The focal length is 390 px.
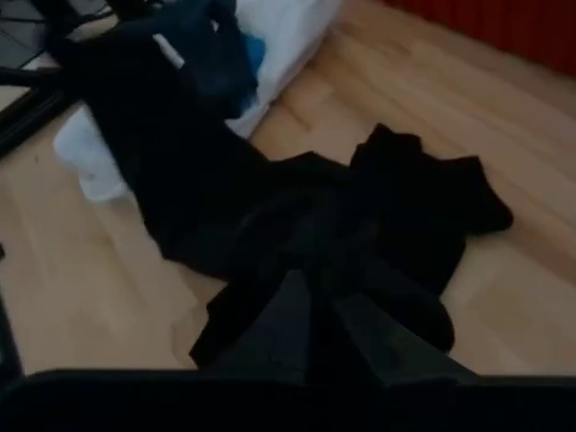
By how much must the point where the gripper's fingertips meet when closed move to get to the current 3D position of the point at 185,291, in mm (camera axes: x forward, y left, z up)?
(286, 113, -58)

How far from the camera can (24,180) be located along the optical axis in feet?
1.75

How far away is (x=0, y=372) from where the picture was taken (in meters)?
0.40

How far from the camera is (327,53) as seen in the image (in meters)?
0.50

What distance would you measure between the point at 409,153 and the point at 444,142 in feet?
0.13

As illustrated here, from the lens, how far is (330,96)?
1.517ft

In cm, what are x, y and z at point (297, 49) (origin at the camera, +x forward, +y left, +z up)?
(44.7, -1.0, 19.1)

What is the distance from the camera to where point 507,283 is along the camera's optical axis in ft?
1.07

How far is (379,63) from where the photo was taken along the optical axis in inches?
18.39

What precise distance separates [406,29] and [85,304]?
0.49 m

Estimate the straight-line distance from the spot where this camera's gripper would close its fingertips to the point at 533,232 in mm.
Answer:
306

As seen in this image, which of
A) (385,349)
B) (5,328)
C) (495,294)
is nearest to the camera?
(385,349)

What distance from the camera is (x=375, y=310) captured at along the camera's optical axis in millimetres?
79

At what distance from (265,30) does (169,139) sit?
0.19m

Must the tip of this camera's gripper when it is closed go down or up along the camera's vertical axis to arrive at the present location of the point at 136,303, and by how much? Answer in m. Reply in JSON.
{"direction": "down", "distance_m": 0.072}

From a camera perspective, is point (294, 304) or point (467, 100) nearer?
point (294, 304)

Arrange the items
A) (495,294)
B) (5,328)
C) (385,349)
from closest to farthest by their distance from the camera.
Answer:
(385,349) → (495,294) → (5,328)

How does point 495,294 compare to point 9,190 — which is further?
point 9,190

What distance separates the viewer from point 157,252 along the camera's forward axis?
0.42m

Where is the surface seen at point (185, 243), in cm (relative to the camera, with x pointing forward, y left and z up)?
(39.2, 10.4, -2.7)

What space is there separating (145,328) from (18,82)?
40.4cm

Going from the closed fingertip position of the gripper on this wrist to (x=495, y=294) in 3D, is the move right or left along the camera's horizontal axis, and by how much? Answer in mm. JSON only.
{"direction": "right", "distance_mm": 163}

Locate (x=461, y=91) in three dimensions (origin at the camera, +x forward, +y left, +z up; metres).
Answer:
(0.421, -0.185, 0.133)

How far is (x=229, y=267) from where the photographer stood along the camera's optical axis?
37.2cm

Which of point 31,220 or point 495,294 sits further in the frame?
point 31,220

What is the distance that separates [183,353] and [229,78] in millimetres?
287

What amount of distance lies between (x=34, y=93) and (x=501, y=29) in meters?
0.64
